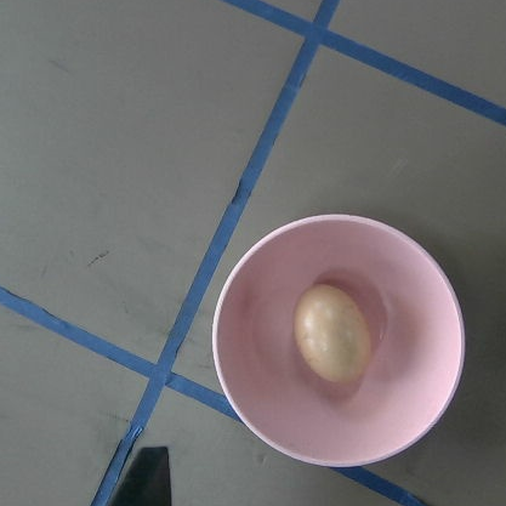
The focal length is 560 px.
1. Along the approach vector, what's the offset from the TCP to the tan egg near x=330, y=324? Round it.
7 in
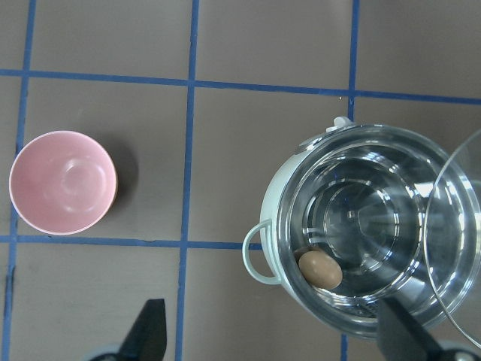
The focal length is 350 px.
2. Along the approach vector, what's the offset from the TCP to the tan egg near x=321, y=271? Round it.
11 in
